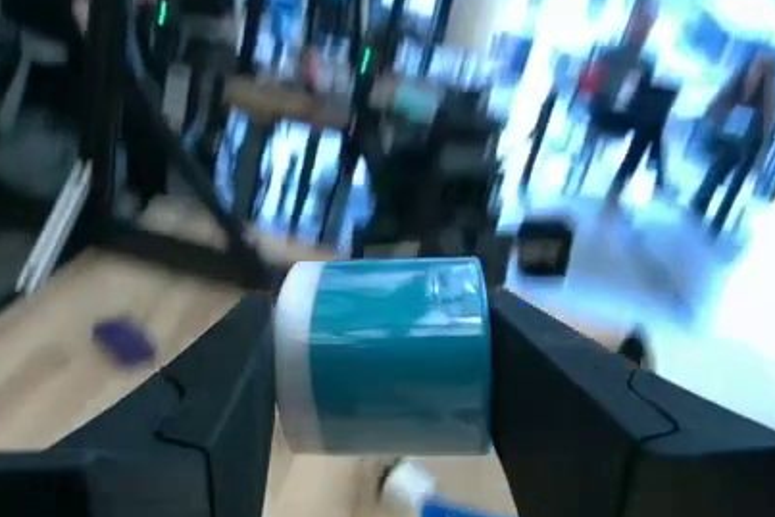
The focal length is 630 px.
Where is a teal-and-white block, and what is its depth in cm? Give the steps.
Pixel: (383, 356)
Edge pixels: (381, 260), (381, 454)
Apparent span = 454 − 260 = 194 px
Physical span ≈ 3.2 cm
Distance = focal length × physical span / apparent span = 630 × 3.2 / 194 = 10.4 cm
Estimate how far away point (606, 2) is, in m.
3.664
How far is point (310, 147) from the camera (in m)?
2.427
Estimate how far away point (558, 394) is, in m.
0.075
